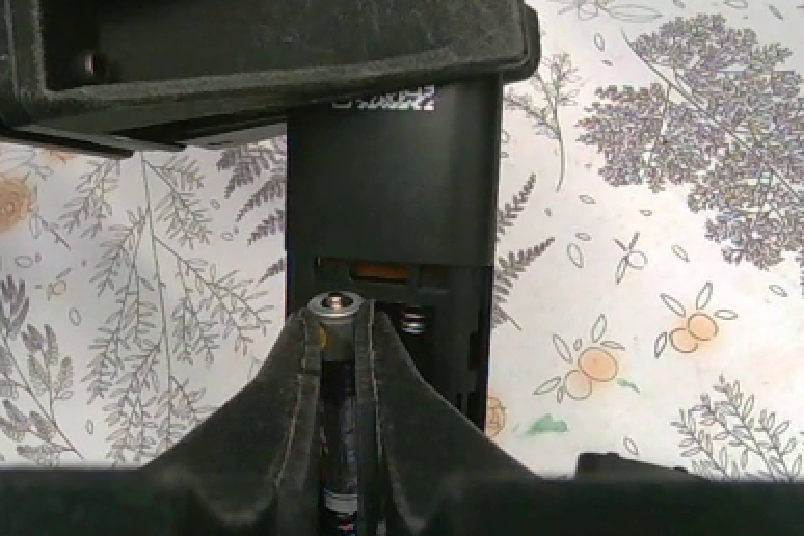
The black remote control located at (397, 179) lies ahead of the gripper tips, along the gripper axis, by 1.6 centimeters.
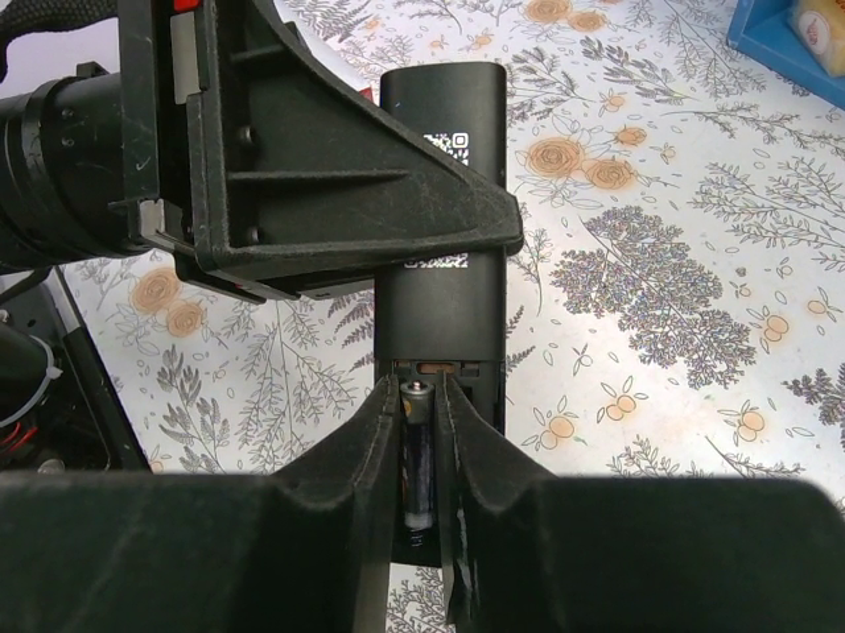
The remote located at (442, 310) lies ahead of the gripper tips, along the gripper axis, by 1.6 centimeters.
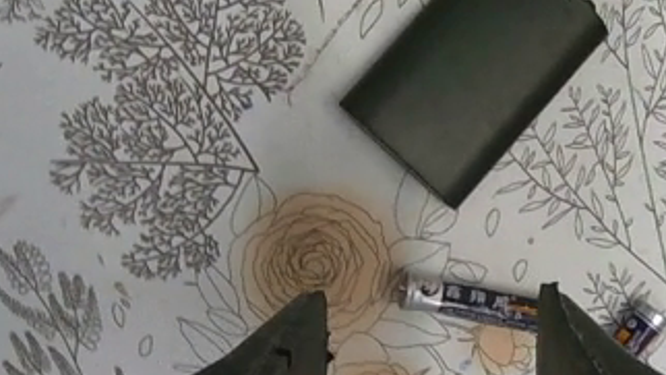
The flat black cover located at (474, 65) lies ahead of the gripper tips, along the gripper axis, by 7.3 centimeters.
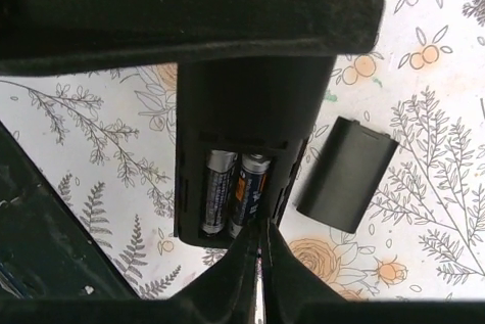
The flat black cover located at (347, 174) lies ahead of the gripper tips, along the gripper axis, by 7.3 centimeters.
